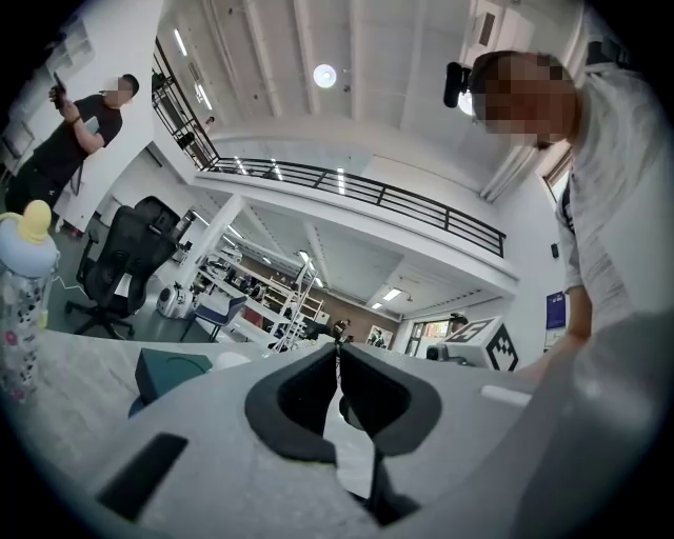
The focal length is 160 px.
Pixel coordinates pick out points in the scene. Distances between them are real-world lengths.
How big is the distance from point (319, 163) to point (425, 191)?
4703mm

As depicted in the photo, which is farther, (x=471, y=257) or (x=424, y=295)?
(x=424, y=295)

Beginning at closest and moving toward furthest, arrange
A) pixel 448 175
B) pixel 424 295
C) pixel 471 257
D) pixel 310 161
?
pixel 471 257, pixel 448 175, pixel 424 295, pixel 310 161

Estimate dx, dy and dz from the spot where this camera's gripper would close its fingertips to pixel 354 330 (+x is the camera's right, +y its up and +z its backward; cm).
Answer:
(74.9, -277.9, -639.9)

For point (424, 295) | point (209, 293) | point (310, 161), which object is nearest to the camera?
point (209, 293)

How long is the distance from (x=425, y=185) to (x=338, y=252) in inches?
105.02

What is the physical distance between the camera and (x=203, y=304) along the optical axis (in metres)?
2.12

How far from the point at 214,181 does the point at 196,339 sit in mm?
3692

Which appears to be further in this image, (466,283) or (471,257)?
(466,283)

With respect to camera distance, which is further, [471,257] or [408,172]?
[408,172]

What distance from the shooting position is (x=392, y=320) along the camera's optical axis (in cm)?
658.1

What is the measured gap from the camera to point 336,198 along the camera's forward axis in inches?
98.70

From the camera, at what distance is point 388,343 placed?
6.26m

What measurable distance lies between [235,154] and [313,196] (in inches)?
309.85

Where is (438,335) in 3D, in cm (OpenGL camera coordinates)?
(334.6, -233.8, -444.3)

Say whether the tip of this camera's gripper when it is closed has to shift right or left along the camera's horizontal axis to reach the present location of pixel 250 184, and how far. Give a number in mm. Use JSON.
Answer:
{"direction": "left", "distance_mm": 1796}

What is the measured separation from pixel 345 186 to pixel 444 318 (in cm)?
473.4

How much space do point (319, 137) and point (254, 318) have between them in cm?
507.8

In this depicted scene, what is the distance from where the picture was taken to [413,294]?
4.47 metres

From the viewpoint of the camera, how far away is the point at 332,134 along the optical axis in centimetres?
387.7

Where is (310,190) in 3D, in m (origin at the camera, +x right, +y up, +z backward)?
(-0.464, 1.302, -2.601)

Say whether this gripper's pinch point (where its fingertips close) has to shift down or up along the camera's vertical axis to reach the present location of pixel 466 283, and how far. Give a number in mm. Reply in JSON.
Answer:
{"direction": "down", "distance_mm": 361}

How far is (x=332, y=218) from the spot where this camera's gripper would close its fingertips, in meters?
2.46

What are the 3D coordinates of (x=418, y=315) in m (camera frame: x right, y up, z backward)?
(3.110, -1.940, -5.491)

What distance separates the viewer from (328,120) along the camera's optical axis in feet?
13.43

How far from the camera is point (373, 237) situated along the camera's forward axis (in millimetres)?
2362

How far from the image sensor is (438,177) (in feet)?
10.67
